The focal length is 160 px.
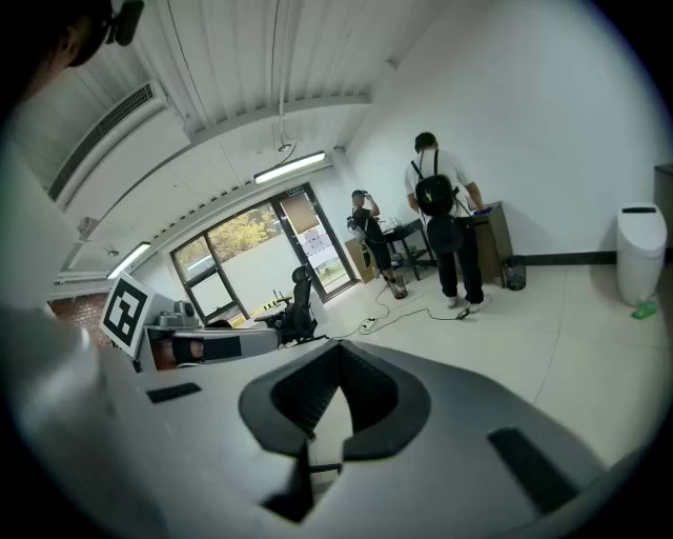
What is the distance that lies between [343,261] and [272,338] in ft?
11.324

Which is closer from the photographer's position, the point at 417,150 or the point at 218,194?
the point at 417,150

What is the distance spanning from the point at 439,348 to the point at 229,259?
151.03 inches

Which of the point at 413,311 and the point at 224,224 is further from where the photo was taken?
the point at 224,224

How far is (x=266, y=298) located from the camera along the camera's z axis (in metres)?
3.287

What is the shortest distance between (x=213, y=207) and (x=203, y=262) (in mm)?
1246

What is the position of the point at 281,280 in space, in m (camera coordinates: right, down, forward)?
(-1.247, 0.339, 3.373)

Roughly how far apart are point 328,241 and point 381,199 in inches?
56.93

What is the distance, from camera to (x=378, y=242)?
2278 mm

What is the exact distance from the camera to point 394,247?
311.6 centimetres

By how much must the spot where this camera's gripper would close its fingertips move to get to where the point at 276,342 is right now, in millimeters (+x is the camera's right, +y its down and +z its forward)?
(-60, 30, 48)

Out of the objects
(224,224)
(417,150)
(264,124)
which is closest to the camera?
(417,150)

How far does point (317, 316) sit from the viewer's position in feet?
7.987

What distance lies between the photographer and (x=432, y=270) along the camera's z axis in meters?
2.291

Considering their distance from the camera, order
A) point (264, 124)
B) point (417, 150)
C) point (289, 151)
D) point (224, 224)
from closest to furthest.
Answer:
point (417, 150) < point (264, 124) < point (289, 151) < point (224, 224)

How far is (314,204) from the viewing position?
3.441 meters

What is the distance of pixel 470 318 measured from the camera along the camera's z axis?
1092 mm

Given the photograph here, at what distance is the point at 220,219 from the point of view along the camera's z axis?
2898mm

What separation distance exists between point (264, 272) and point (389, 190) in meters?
2.962

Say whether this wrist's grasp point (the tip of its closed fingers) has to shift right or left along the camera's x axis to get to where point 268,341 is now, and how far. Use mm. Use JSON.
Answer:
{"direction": "left", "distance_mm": 66}

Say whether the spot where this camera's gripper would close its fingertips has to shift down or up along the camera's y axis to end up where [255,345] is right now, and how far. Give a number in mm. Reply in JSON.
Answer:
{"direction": "down", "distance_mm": 28}

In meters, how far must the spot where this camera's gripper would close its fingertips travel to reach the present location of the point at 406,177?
1.383

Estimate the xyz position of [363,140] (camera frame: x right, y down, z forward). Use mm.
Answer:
(435, -2159, 2340)

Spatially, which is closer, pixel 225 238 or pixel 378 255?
pixel 378 255

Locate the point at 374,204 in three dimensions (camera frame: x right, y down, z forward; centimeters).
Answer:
(52.7, -86.8, 218.4)

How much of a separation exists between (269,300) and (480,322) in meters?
3.529

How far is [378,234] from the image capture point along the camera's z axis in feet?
7.489
